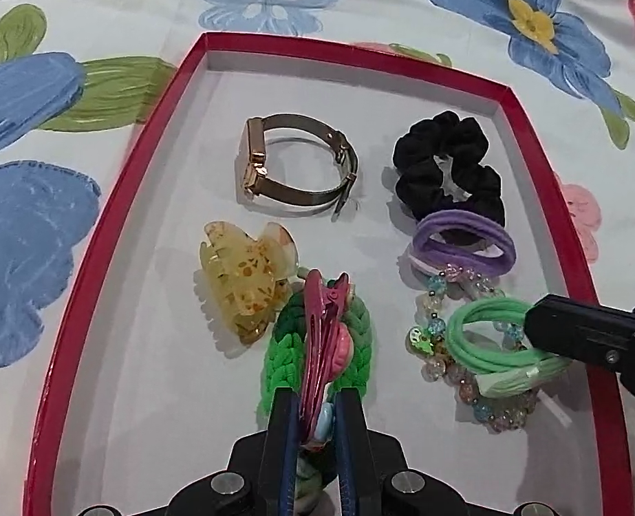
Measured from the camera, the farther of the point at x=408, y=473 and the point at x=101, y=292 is the point at x=101, y=292.
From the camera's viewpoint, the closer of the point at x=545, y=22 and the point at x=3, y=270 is the point at x=3, y=270.
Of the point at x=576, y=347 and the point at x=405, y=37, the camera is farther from the point at x=405, y=37.
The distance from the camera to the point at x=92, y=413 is 12.7 cm.
